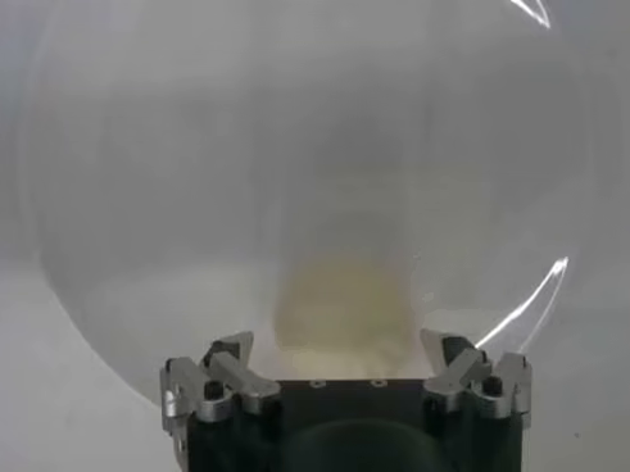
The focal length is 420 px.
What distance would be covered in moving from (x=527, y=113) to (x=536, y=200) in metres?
0.053

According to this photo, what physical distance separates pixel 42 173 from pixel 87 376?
11.8 cm

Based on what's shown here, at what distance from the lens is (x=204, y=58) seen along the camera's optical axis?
23.9 centimetres

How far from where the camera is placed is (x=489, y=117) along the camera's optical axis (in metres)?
0.253

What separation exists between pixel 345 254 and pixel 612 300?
17.6 centimetres

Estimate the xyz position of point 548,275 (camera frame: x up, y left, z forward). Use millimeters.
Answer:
(-24, -146, 261)

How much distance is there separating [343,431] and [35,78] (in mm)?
245

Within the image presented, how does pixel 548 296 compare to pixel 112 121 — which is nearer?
pixel 112 121

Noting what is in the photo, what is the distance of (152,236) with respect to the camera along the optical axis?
0.242 meters

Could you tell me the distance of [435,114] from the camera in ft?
0.825

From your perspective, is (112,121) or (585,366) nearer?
(112,121)

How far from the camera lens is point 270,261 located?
24.9cm

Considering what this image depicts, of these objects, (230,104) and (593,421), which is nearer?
(230,104)

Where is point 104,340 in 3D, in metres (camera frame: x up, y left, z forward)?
(-0.060, 0.120, 0.240)

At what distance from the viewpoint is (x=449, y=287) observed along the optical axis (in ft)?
0.842

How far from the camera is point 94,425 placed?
0.248 meters

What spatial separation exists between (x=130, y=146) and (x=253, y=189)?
0.237 ft

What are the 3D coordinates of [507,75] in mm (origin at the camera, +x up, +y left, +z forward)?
(96, -115, 251)

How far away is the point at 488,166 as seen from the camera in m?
0.255

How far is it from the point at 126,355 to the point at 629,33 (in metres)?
0.362

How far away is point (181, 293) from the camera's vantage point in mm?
245
